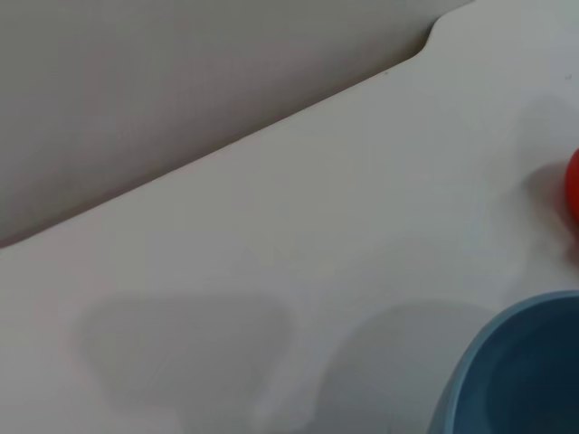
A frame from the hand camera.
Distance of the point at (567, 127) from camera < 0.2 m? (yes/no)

No.

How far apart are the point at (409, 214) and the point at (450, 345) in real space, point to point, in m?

0.081

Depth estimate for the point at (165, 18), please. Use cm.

27.4

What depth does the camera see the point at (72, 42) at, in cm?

25.3

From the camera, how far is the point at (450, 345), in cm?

28.7

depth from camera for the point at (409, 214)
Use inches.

13.0

